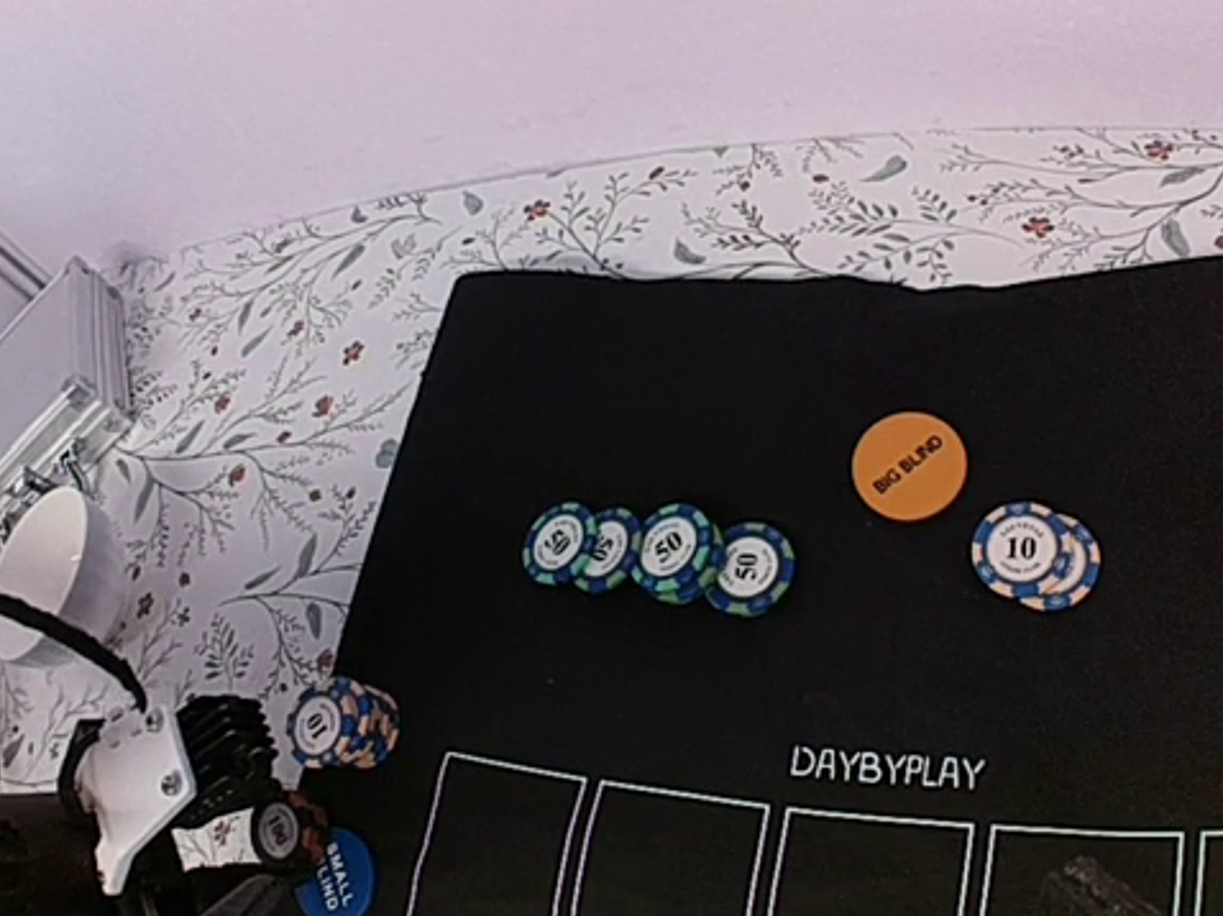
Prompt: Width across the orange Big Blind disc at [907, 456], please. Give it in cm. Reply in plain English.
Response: The orange Big Blind disc at [907, 456] is roughly 4.7 cm across.

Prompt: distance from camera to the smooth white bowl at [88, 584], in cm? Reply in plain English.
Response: From the viewpoint of this photo, the smooth white bowl at [88, 584] is 43.6 cm away.

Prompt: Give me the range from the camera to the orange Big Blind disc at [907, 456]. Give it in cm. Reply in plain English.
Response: Looking through the camera, the orange Big Blind disc at [907, 456] is about 35.5 cm away.

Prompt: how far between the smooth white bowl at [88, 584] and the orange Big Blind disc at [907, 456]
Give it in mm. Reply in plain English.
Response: The direct distance between the smooth white bowl at [88, 584] and the orange Big Blind disc at [907, 456] works out to 452 mm.

